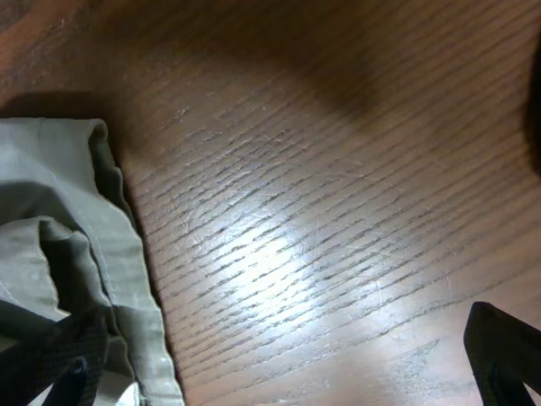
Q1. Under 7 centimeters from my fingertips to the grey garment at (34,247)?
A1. nope

